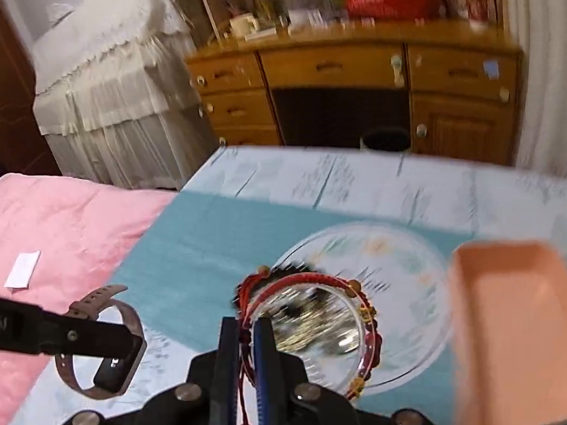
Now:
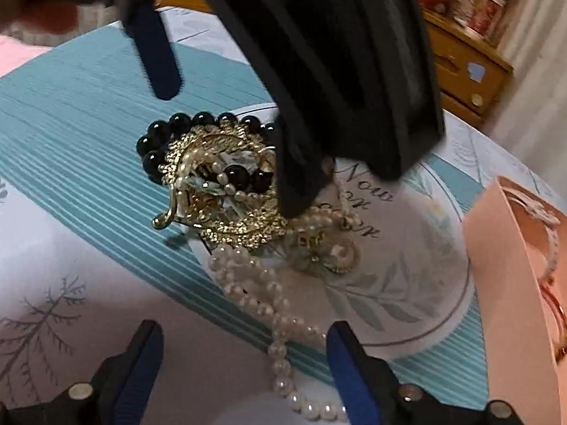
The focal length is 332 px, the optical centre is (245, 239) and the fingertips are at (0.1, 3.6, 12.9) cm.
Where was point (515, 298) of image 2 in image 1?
[475, 336]
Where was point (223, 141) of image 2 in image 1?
[274, 293]
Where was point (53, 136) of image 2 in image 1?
[185, 304]
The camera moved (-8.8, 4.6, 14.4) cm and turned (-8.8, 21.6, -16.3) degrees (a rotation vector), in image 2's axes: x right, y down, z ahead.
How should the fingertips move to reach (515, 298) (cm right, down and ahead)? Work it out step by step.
In image 1: (475, 336)
Lens distortion: too large to triangulate
Depth by eye ≈ 13.2 cm
Right of the camera ≈ 14.6 cm
Down from the camera ≈ 3.1 cm
Offset = (right, down, depth) − fingertips = (14.6, 3.1, 13.2) − (0.1, 3.6, 12.9) = (14.5, -0.5, 0.3) cm
Between the fingers? no
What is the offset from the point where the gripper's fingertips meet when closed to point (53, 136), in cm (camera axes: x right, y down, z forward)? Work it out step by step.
In image 1: (185, 304)
Lens distortion: too large to triangulate
Depth by eye ≈ 18.7 cm
Right of the camera ≈ -12.8 cm
Down from the camera ≈ -6.9 cm
Offset = (right, down, depth) − fingertips = (-12.8, -6.9, 18.7) − (0.1, 3.6, 12.9) = (-12.9, -10.5, 5.8) cm
Between the fingers? no
